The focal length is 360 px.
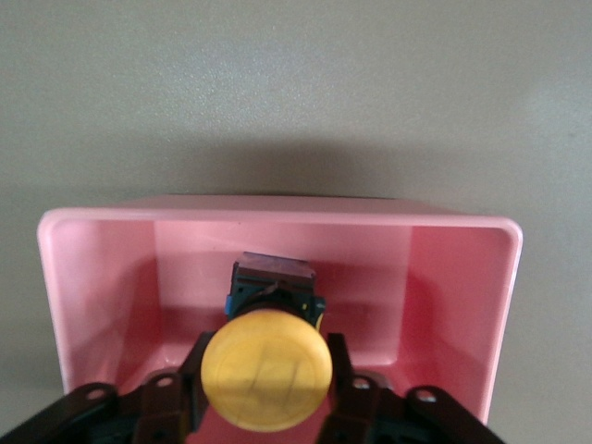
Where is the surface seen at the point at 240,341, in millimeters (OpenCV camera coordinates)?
(-18, 36, 108)

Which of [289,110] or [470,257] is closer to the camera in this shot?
[470,257]

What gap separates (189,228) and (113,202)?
0.04m

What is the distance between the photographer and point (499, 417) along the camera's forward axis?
0.21m

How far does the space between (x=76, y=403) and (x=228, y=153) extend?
112 mm

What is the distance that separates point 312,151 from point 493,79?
0.300 feet

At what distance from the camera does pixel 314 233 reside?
0.584 feet

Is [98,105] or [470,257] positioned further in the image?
[98,105]

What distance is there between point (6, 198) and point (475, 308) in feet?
0.69

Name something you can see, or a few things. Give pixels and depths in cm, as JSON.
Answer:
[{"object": "yellow button", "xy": [265, 370], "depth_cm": 10.9}, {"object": "pink box", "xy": [102, 277], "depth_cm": 12.7}]

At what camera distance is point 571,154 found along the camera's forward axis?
0.579ft

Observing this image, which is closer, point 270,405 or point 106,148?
point 270,405

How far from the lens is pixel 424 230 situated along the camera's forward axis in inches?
6.68

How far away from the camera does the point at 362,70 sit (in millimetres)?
162

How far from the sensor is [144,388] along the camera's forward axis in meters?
0.11

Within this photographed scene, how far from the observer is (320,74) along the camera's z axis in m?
0.16

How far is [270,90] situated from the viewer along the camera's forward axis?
16.2 centimetres

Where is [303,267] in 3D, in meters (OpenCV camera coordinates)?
(0.003, 0.021, 0.167)
